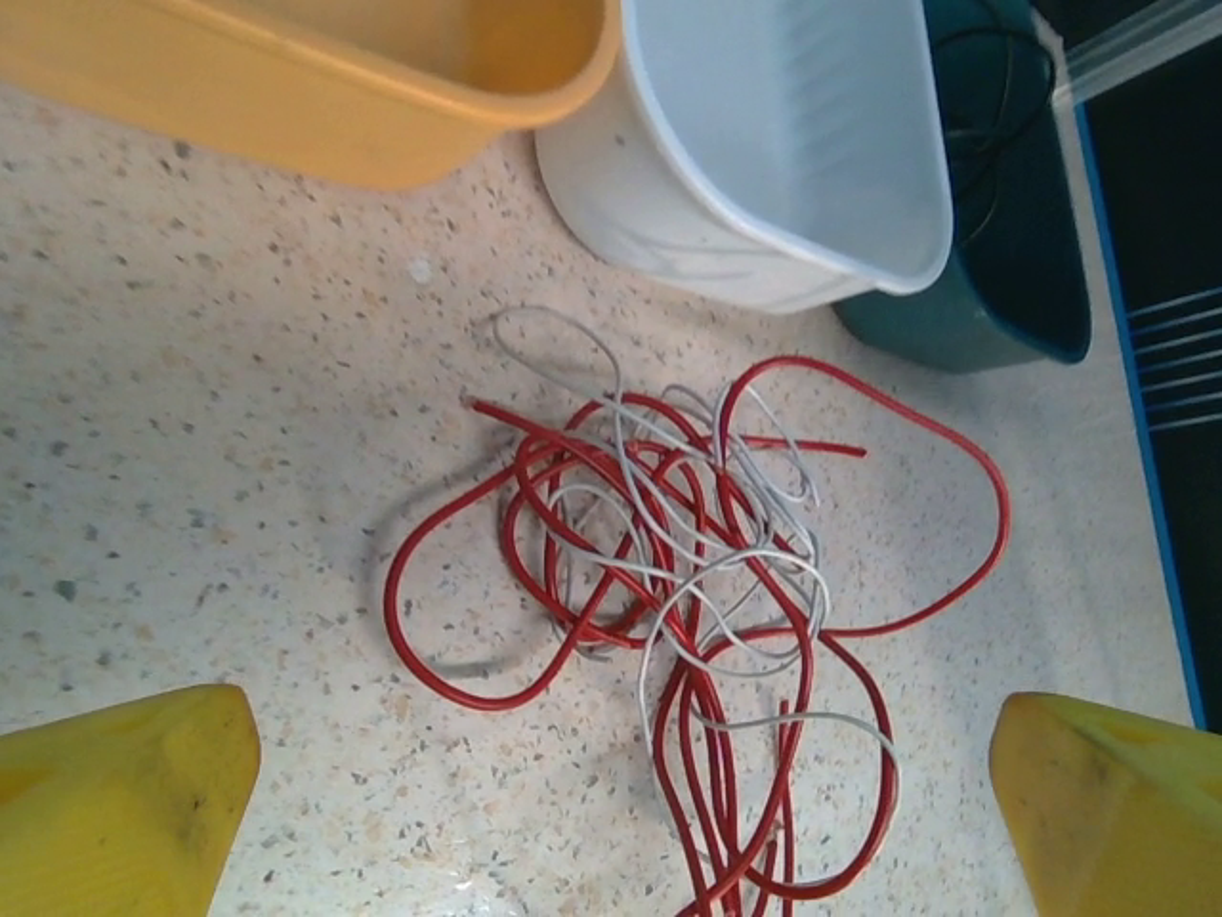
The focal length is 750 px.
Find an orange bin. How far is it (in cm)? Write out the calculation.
Position in the image: (379, 94)
Edges: (44, 94), (590, 94)
Apparent size = 590 - 44 = 546 px
Actual size ≈ 11.5 cm
Depth = focal length * actual size / apparent size = 750 * 11.5 / 546 = 15.8 cm
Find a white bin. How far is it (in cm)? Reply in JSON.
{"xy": [753, 163], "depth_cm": 31.9}
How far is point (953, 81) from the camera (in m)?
0.45
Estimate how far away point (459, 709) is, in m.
0.19
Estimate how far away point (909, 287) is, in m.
0.26
